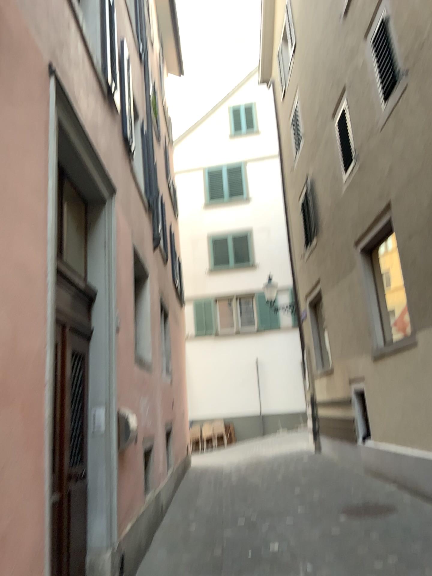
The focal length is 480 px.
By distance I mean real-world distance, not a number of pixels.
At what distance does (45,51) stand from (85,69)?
105 centimetres

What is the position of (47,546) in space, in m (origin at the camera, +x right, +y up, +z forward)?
(-0.81, -1.24, 2.30)

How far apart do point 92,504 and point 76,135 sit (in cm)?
265

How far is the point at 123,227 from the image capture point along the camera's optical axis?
491 cm

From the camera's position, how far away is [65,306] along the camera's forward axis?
332cm

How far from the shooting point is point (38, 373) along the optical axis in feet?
7.63

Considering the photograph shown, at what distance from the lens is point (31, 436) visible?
2.21 meters

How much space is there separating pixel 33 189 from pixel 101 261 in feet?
5.93

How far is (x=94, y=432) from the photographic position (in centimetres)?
366

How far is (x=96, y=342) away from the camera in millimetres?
3928

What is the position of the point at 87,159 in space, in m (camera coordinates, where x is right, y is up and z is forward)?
(-0.99, 0.98, 3.72)

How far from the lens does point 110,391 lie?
392 centimetres

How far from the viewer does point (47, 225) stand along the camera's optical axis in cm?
262

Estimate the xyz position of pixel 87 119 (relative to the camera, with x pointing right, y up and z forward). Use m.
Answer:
(-0.99, 1.28, 3.71)

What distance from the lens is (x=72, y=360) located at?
3543 mm
